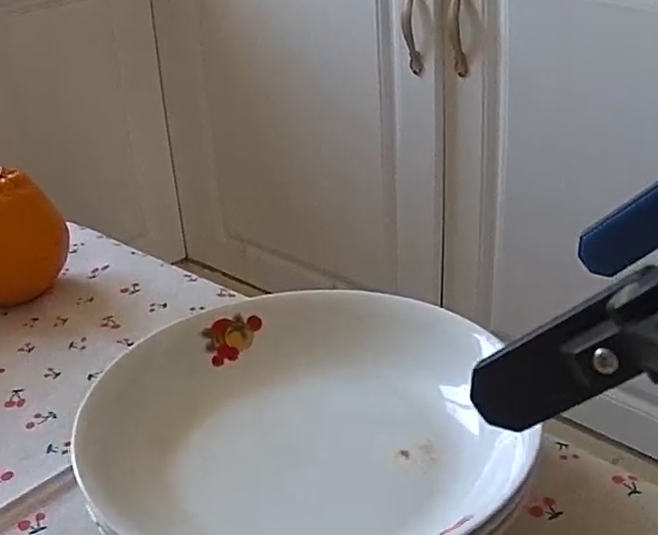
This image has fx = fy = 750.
Operator: i need the depth for the spot at pixel (408,418)
(A) 31.3 centimetres
(B) 77.7 centimetres
(C) 19.9 centimetres
(D) 49.4 centimetres
Robot: (A) 31.3 centimetres
Operator: Which is more close to camera, the spot at pixel (112,332) or the spot at pixel (261,253)?
(A) the spot at pixel (261,253)
(B) the spot at pixel (112,332)
Robot: (B) the spot at pixel (112,332)
Operator: Report the depth value at the spot at pixel (286,525).
(A) 27.3 centimetres
(B) 13.3 centimetres
Robot: (A) 27.3 centimetres
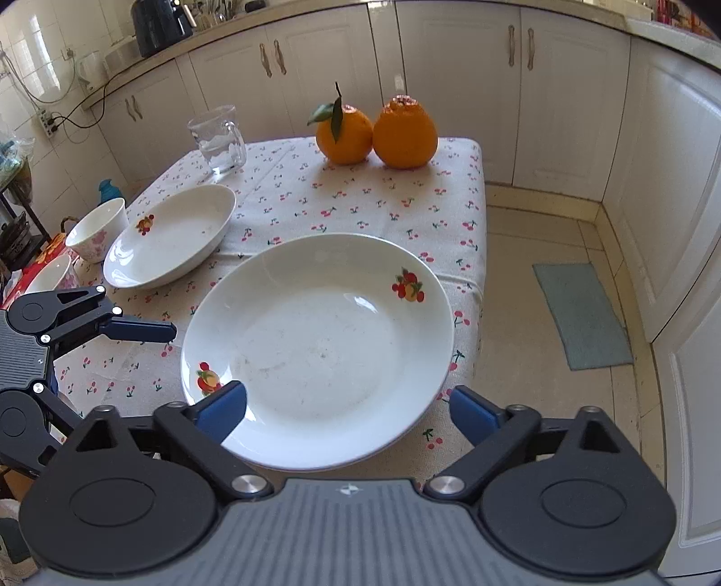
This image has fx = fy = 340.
Operator: i need the depth for the spot at pixel (509,436)
(A) 2.3 centimetres
(B) 1.2 centimetres
(C) 4.1 centimetres
(D) 7.6 centimetres
Robot: (D) 7.6 centimetres
Operator: Which is more close to camera, the spot at pixel (330,279) or the spot at pixel (253,423)?
(A) the spot at pixel (330,279)
(B) the spot at pixel (253,423)
Robot: (B) the spot at pixel (253,423)
Operator: Report the depth value at the spot at pixel (68,243).
(A) 13.4 centimetres
(B) 8.4 centimetres
(C) 21.4 centimetres
(D) 34.1 centimetres
Robot: (D) 34.1 centimetres
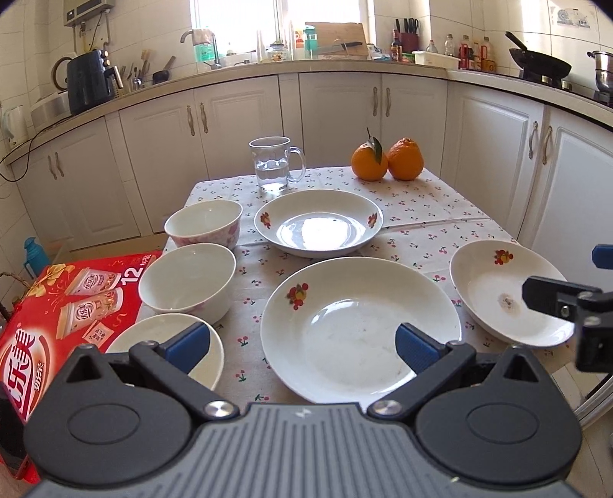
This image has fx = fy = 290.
Operator: i need the depth for the spot at pixel (439,103)
(A) 116.0 centimetres
(B) 61.2 centimetres
Robot: (A) 116.0 centimetres
Operator: Which is more close to camera, the spot at pixel (141,166) or the spot at pixel (500,284)?
(A) the spot at pixel (500,284)
(B) the spot at pixel (141,166)
Robot: (A) the spot at pixel (500,284)
Operator: Report the depth value at the spot at pixel (495,283).
(A) 49.2 centimetres
(B) 81.2 centimetres
(C) 29.8 centimetres
Robot: (C) 29.8 centimetres
